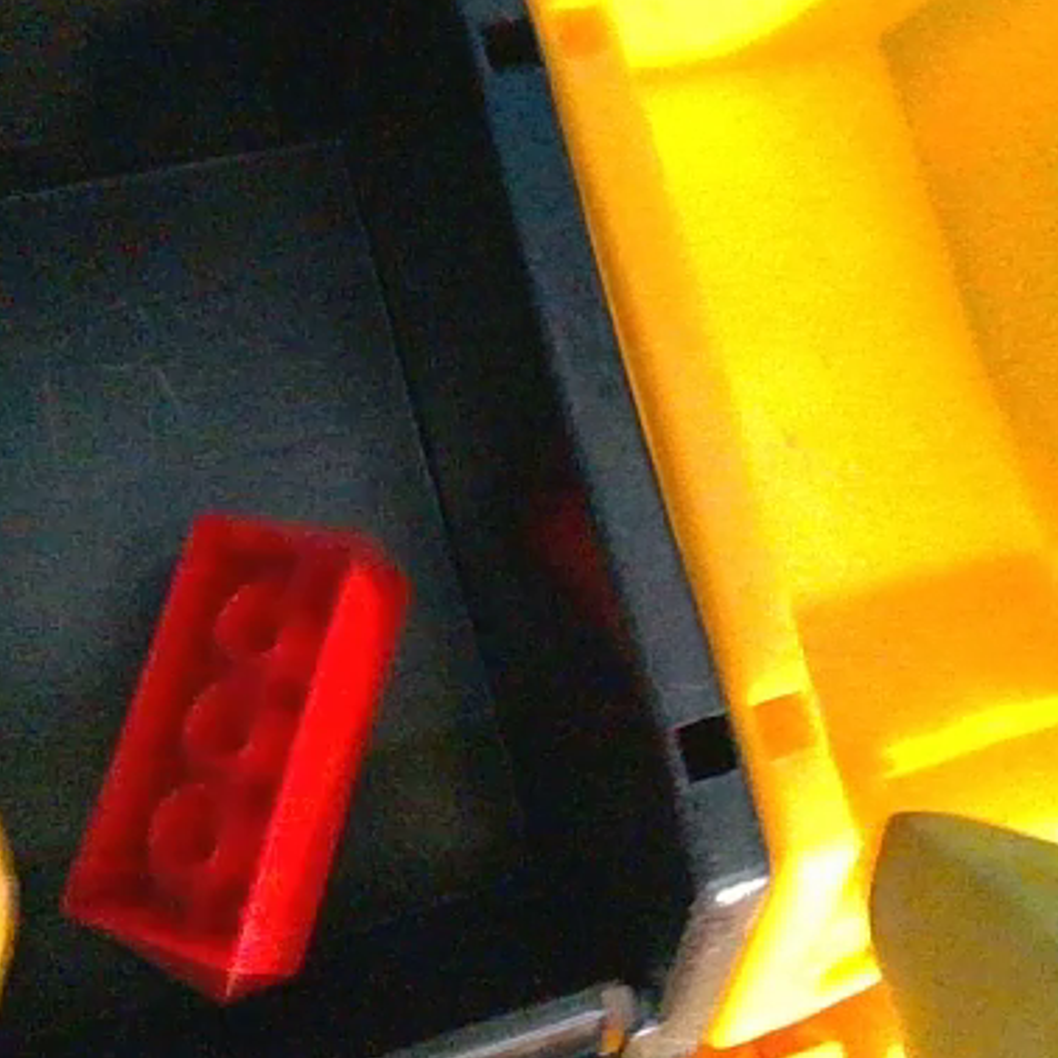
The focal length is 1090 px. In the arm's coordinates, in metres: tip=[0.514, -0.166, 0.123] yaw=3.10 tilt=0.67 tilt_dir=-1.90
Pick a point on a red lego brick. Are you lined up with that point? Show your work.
Red lego brick: at (202, 863)
Going straight down, the gripper lands at: (333, 777)
Gap right in the image ~ -0.019 m
Gap up in the image ~ -0.012 m
Image right, in the arm's axes = (cos(yaw), sin(yaw)) = (cos(3.10), sin(3.10)) = (-0.999, 0.042)
Image up, in the arm's axes = (-sin(yaw), cos(yaw)) = (-0.042, -0.999)
Move = gap right * image right + gap up * image up = -0.019 * (-0.999, 0.042) + (-0.012) * (-0.042, -0.999) = (0.019, 0.011) m
New position = tip + move = (0.514, -0.166) + (0.019, 0.011) = (0.533, -0.155) m
Distance to move = sqrt(0.019**2 + 0.011**2) = 0.022 m
Lined up (within 0.02 m)? 0.022 >= 0.02, so no
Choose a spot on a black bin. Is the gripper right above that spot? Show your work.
Black bin: at (9, 216)
Going straight down, the gripper lands at: (333, 777)
Gap right in the image ~ -0.056 m
Gap up in the image ~ 0.095 m
Image right, in the arm's axes = (cos(yaw), sin(yaw)) = (cos(3.10), sin(3.10)) = (-0.999, 0.042)
Image up, in the arm's axes = (-sin(yaw), cos(yaw)) = (-0.042, -0.999)
Move = gap right * image right + gap up * image up = -0.056 * (-0.999, 0.042) + 0.095 * (-0.042, -0.999) = (0.052, -0.097) m
New position = tip + move = (0.514, -0.166) + (0.052, -0.097) = (0.566, -0.263) m
Distance to move = sqrt(0.052**2 + (-0.097)**2) = 0.110 m
Lined up (within 0.02 m)? 0.110 >= 0.02, so no
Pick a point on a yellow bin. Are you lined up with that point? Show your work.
Yellow bin: at (936, 79)
Going straight down, the gripper lands at: (333, 777)
Gap right in the image ~ 0.123 m
Gap up in the image ~ 0.133 m
Image right, in the arm's axes = (cos(yaw), sin(yaw)) = (cos(3.10), sin(3.10)) = (-0.999, 0.042)
Image up, in the arm's axes = (-sin(yaw), cos(yaw)) = (-0.042, -0.999)
Move = gap right * image right + gap up * image up = 0.123 * (-0.999, 0.042) + 0.133 * (-0.042, -0.999) = (-0.128, -0.128) m
New position = tip + move = (0.514, -0.166) + (-0.128, -0.128) = (0.386, -0.294) m
Distance to move = sqrt((-0.128)**2 + (-0.128)**2) = 0.181 m
Lined up (within 0.02 m)? 0.181 >= 0.02, so no
